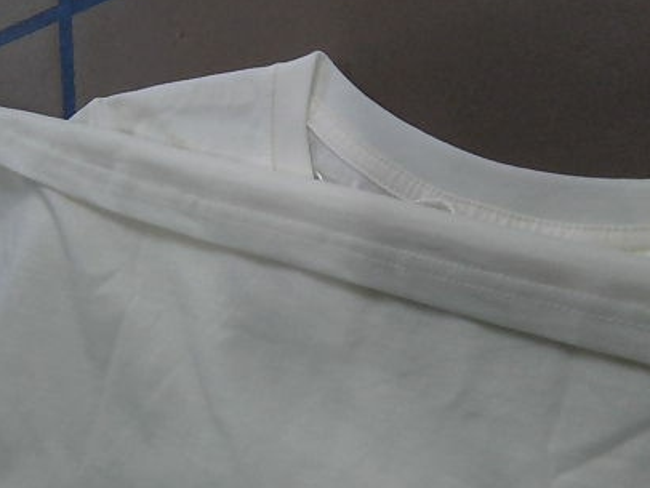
Prompt: how about the point at column 285, row 13, is it farther than 50 centimeters from the camera
Response: No.

Prompt: Quick check: how far is the point at column 442, row 127 from the point at column 402, row 344?
Response: About 9.0 centimeters.

Prompt: Where in the image can you see the collar?
Response: column 503, row 197

